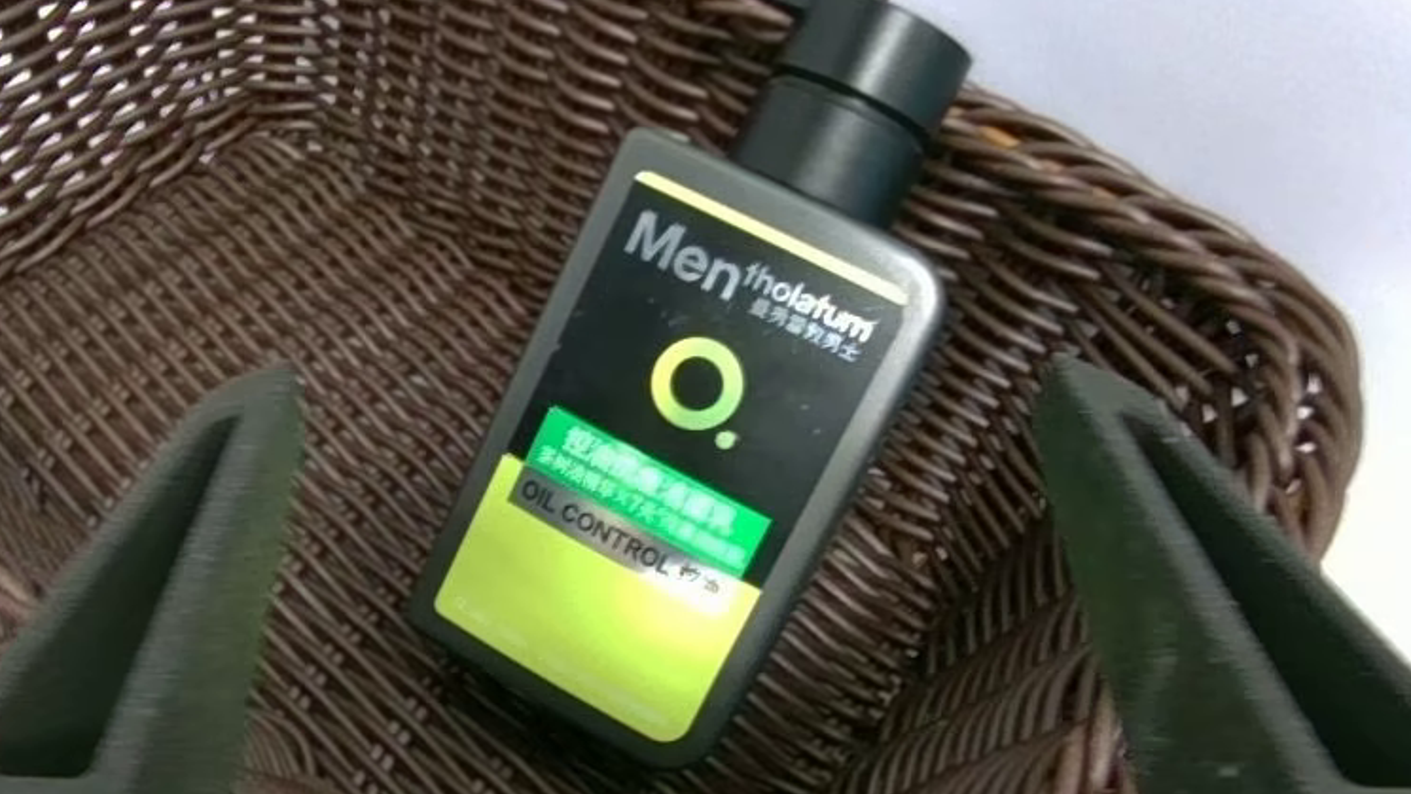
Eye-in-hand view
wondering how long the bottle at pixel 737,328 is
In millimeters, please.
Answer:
That's around 135 millimeters.
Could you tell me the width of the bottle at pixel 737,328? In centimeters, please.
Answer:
Looks like 6 centimeters.
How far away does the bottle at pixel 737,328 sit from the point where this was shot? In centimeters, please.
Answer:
Close to 21 centimeters.
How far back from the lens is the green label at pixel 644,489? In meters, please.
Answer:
Roughly 0.22 meters from the viewpoint.
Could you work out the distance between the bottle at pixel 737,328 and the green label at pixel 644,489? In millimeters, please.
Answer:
Estimated: 32 millimeters.
